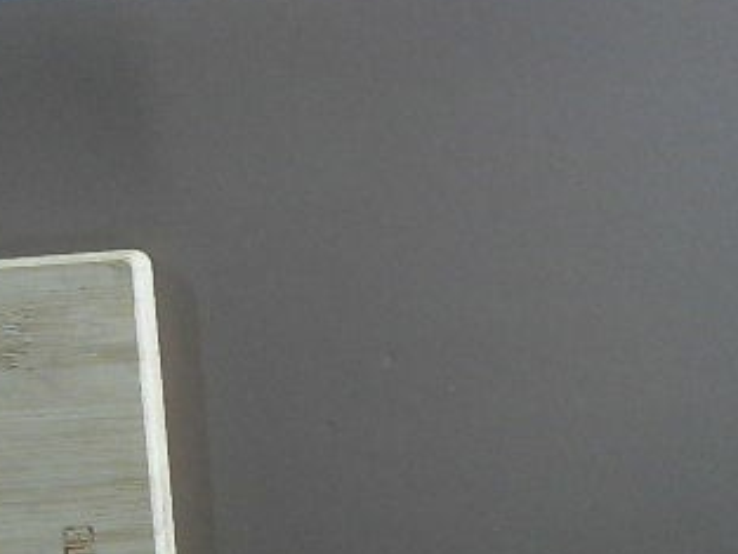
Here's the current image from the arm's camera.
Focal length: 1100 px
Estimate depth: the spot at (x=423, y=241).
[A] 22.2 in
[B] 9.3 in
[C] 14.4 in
C
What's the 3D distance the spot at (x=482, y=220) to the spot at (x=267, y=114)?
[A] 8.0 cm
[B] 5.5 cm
A
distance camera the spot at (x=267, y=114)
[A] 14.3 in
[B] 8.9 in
A
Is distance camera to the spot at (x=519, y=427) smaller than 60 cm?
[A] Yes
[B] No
A
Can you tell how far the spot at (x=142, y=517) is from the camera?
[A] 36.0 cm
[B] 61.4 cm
A
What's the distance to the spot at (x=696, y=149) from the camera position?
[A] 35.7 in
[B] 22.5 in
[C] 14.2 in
C
